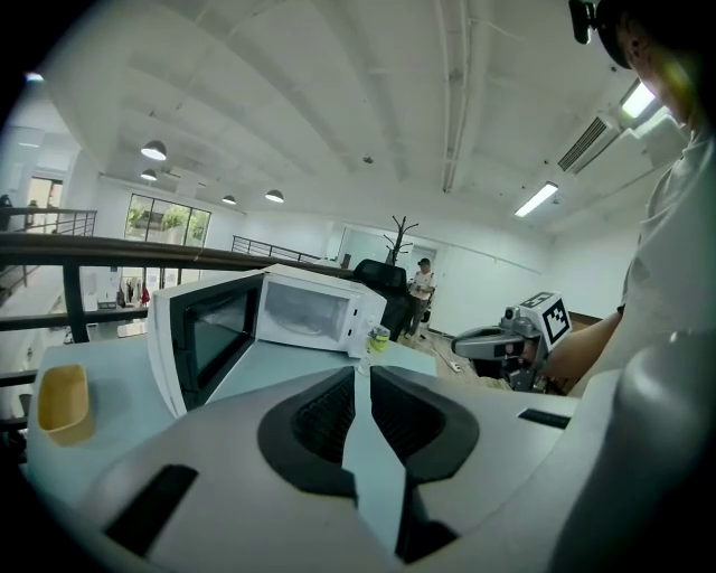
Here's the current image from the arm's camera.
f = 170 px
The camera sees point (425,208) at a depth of 151 in.
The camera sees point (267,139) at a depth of 117 in.
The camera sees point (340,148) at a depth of 133 in.
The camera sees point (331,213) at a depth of 181 in.
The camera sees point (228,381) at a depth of 12 in.
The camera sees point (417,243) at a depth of 160 in.
